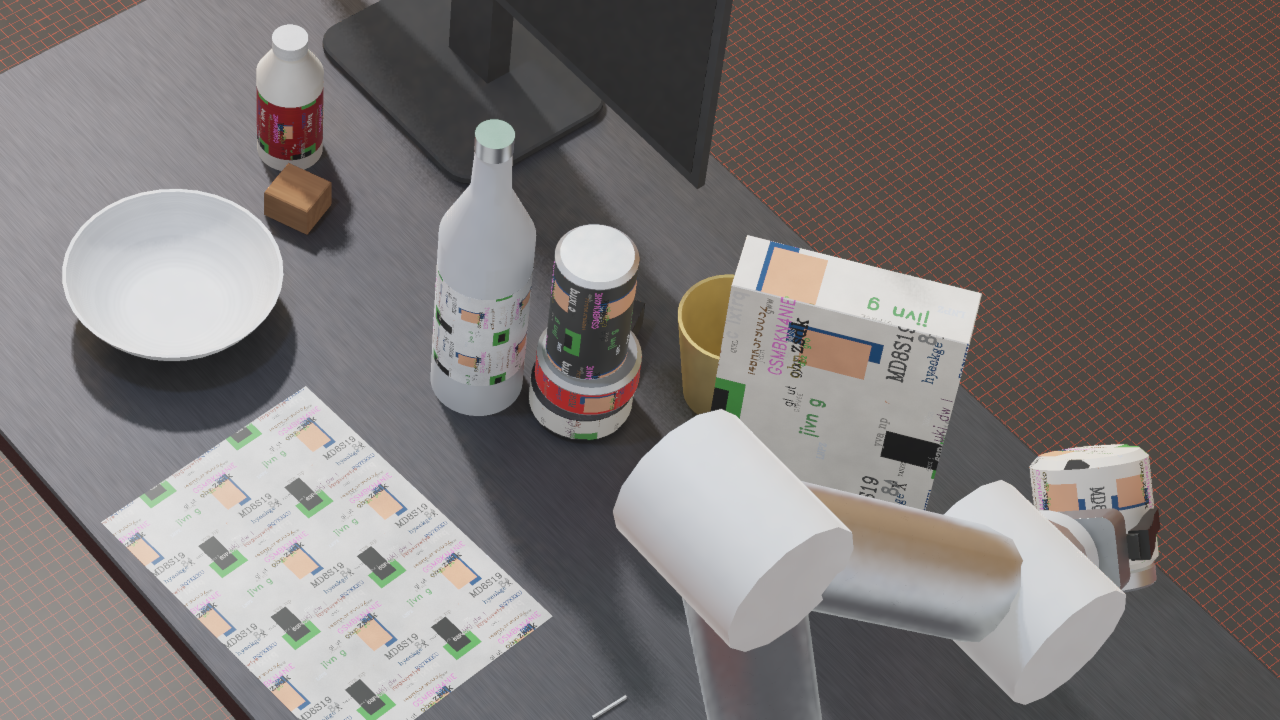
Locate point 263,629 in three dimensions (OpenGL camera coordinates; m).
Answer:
(-0.291, -0.208, -2.524)

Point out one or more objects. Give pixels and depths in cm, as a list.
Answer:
- bowl (172, 274): 272.9 cm
- block (297, 198): 275.7 cm

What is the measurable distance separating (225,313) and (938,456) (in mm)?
619

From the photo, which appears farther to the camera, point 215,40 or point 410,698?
point 215,40

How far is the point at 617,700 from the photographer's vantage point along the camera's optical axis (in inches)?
98.75

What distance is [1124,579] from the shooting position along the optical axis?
7.277 ft

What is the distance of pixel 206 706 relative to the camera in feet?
10.652

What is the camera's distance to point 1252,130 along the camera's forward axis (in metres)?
3.858

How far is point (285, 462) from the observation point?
2.624 m

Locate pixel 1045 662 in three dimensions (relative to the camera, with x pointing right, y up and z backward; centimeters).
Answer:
(25.7, -19.2, -207.3)

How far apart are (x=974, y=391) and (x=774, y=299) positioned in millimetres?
1205

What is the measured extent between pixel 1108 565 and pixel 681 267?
2.238ft

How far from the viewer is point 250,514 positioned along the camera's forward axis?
2.589 meters

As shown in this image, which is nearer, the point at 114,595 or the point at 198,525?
the point at 198,525

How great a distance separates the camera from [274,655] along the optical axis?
251.0cm

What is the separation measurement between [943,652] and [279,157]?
720mm

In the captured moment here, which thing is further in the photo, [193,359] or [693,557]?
[193,359]

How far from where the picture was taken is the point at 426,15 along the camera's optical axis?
293.0cm
